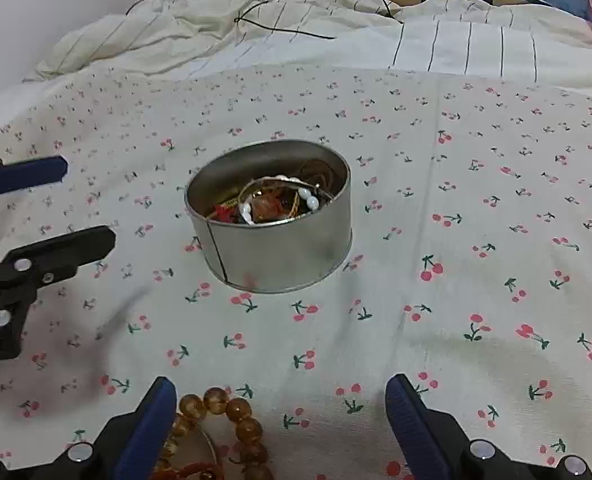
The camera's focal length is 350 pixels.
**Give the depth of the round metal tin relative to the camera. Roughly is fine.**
roughly 174 mm

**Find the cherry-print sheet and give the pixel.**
<505, 311>

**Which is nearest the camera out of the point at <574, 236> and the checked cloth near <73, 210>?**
no checked cloth visible

